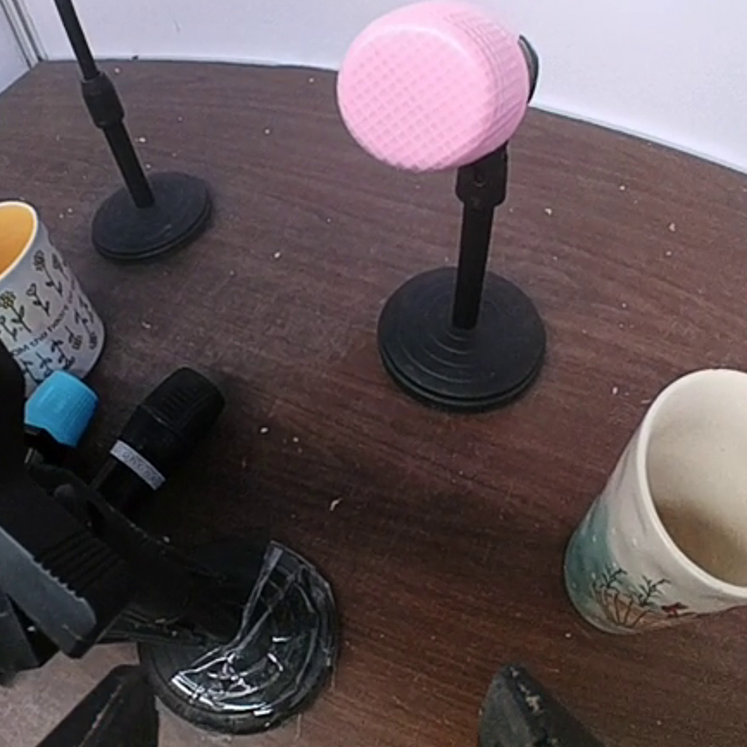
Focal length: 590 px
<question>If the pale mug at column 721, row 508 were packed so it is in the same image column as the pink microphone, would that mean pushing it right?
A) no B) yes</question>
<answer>A)</answer>
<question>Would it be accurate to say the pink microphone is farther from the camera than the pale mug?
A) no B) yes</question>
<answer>A)</answer>
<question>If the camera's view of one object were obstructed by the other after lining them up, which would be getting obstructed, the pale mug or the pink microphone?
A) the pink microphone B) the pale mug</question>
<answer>B)</answer>
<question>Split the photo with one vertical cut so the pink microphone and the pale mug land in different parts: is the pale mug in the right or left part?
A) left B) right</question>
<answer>B)</answer>
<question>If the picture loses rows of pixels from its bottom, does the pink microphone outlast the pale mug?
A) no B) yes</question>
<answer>B)</answer>
